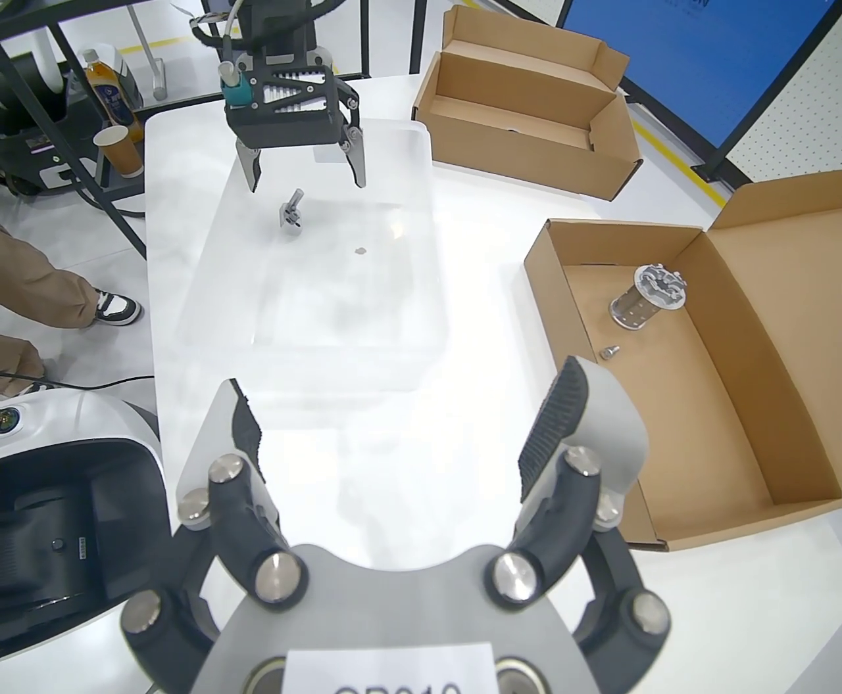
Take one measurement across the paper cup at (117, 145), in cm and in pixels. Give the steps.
Actual size ≈ 13.2 cm
Endpoints: (105, 128), (138, 175)
Size in the image = √((138 − 105)² + (175 − 128)²) = 57 px
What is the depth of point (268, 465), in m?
0.27
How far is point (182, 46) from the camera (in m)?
1.83
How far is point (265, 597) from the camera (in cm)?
5.2
